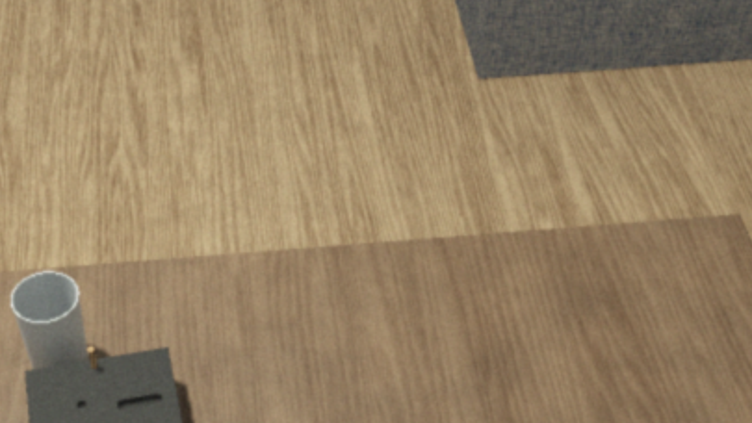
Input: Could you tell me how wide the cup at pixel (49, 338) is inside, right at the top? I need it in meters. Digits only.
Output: 0.055
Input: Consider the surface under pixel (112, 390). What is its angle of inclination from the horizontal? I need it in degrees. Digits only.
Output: 1
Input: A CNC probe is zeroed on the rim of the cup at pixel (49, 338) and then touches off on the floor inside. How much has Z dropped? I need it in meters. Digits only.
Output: 0.086
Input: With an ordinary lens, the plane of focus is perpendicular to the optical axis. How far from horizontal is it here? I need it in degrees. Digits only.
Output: 45
